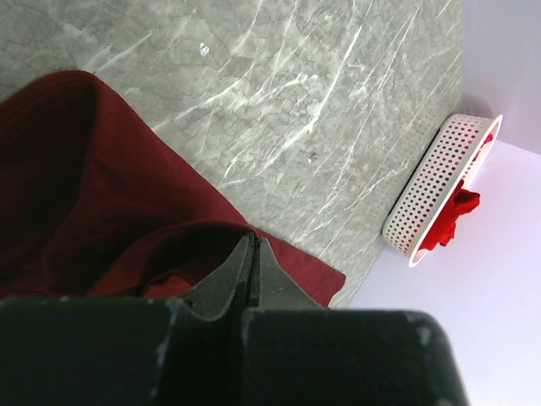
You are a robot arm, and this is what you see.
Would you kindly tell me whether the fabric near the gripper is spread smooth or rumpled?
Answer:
Rumpled, with raised folds
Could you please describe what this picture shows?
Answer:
A dark gripper is over a rumpled maroon cloth on a grey-green marbled surface, with a white perforated basket holding something red off to the right.
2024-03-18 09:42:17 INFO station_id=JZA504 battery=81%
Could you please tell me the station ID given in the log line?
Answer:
The station ID is JZA504.
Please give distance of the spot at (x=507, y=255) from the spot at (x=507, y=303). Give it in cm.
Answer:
~10.9 centimeters
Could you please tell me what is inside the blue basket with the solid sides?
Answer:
The basket is actually white with perforated sides, and it holds something red that looks like cloth.
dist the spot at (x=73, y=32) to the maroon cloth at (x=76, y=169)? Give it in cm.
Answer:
~6.2 centimeters
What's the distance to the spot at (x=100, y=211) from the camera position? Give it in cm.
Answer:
~17.6 centimeters
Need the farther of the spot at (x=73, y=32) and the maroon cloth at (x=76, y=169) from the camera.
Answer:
The maroon cloth at (x=76, y=169)
